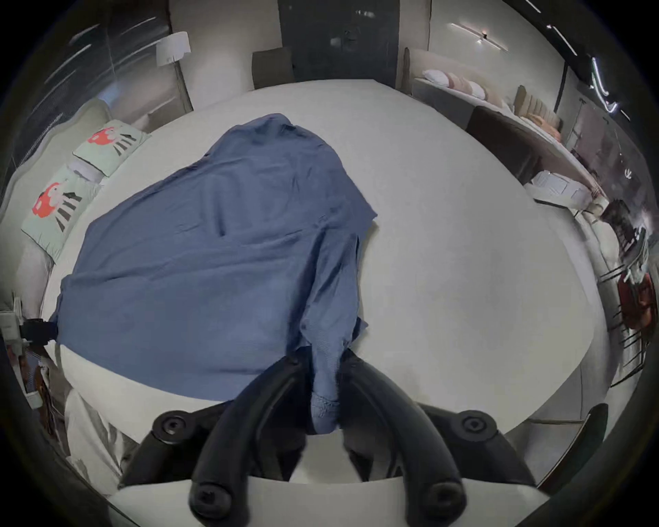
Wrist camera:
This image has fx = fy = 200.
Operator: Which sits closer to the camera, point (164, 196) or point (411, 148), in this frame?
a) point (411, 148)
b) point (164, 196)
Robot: b
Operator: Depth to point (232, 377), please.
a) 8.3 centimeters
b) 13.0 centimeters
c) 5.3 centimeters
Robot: b
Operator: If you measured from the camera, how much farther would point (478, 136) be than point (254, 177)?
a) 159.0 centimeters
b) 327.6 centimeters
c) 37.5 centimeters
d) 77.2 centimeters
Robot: d
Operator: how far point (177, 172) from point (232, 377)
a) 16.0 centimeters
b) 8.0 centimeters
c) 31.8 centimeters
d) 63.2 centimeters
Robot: c
